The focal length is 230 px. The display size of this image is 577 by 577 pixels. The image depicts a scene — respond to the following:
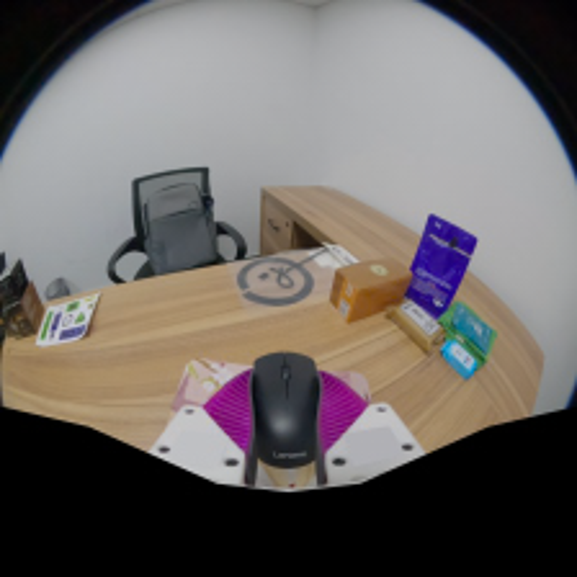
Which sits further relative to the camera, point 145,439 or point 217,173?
point 217,173

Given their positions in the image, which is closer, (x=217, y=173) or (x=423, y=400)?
(x=423, y=400)

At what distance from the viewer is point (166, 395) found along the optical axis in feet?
0.789

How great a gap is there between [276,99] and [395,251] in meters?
1.301

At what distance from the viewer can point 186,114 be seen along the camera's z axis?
3.145 feet

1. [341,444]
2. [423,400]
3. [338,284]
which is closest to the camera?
[341,444]

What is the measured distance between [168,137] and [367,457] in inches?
61.90

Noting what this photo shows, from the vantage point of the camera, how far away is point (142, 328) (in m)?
0.324

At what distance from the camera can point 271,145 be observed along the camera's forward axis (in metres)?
1.317

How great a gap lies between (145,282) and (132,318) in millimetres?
112

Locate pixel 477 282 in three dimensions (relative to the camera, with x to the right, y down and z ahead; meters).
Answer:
(0.664, -0.019, 0.578)

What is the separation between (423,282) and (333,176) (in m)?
1.142

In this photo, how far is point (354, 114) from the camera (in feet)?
3.174

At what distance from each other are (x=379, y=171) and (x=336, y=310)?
0.924 meters

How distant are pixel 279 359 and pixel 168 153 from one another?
1482mm

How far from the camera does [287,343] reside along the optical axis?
340 millimetres

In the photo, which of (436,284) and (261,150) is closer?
(436,284)

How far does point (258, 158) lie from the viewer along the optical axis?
1340 mm

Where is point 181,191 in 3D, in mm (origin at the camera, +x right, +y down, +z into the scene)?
(-488, -435, 877)

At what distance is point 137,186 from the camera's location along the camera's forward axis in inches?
33.18

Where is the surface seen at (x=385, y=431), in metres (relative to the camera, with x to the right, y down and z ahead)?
(0.042, 0.063, 0.076)

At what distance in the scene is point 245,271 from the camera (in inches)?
19.01

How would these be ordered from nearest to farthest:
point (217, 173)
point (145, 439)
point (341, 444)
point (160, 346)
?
point (341, 444) → point (145, 439) → point (160, 346) → point (217, 173)
